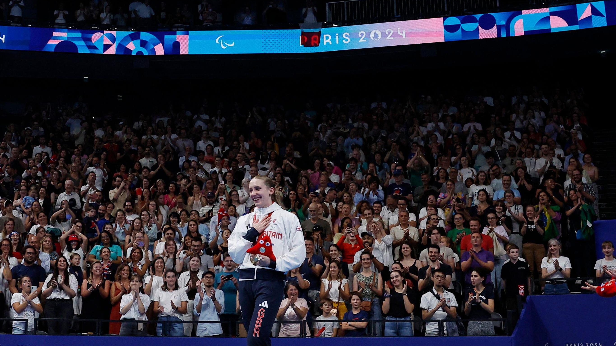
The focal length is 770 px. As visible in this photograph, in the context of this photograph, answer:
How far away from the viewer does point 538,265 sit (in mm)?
11535

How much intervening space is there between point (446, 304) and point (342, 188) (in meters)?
4.79

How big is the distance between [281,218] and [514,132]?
11600mm

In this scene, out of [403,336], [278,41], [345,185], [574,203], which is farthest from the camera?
[278,41]

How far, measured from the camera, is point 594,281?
949 centimetres

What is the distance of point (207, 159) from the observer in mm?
16096

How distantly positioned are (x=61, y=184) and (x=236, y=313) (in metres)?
6.36

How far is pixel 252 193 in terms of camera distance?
18.2ft

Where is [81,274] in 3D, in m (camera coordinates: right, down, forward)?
(-3.35, 1.50, 11.18)

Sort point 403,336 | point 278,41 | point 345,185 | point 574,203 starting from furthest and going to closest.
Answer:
point 278,41, point 345,185, point 574,203, point 403,336

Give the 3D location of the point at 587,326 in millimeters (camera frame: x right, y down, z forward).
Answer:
(3472, 1919, 9865)

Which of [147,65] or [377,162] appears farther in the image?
[147,65]

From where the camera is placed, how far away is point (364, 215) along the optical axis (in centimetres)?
1232

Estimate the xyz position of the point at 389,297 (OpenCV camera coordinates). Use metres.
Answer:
(1.05, 1.62, 10.09)

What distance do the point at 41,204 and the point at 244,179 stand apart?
3837mm

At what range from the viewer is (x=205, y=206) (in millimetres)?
13628

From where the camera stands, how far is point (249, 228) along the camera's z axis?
5.32m

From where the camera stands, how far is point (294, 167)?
625 inches

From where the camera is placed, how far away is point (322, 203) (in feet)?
42.4

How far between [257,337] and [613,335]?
6.11 metres

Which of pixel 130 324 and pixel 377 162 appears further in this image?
pixel 377 162

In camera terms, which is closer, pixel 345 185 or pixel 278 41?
pixel 345 185

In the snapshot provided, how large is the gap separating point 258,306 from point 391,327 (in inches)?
189
